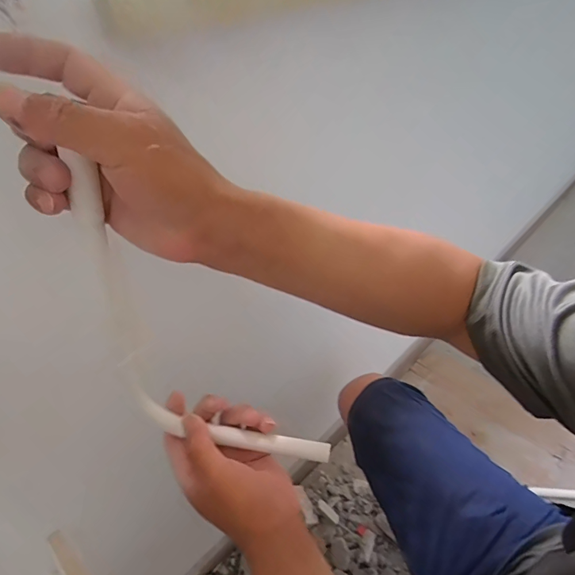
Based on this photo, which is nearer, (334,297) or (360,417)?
(334,297)

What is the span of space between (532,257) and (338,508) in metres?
1.216

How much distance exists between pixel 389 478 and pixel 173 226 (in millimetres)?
536

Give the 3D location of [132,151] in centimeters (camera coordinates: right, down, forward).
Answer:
(-7.5, -6.6, 18.6)

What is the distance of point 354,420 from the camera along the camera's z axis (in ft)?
2.054

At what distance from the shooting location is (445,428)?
1.942 ft

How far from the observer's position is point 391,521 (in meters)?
0.574

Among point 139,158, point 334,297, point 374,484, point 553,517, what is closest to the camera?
point 139,158

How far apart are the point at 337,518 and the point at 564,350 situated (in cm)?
72.9

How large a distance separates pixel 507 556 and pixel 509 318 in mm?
351

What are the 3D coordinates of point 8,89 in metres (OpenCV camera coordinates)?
(-0.132, -0.094, 0.181)

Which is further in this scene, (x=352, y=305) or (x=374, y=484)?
(x=374, y=484)

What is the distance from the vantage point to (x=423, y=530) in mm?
522

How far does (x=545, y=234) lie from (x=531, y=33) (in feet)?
3.587

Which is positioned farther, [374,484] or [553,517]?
[374,484]

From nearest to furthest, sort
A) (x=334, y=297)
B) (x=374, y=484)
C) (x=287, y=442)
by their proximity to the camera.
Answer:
(x=334, y=297) → (x=287, y=442) → (x=374, y=484)

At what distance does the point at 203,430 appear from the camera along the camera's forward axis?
0.325 m

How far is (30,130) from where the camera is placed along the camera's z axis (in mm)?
184

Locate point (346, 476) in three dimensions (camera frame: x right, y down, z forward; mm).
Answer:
(139, 445, 900)

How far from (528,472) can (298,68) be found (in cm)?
96.2

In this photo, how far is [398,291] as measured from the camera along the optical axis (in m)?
0.295

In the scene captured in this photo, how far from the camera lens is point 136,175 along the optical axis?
19.1 centimetres

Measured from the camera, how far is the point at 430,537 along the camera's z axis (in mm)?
514
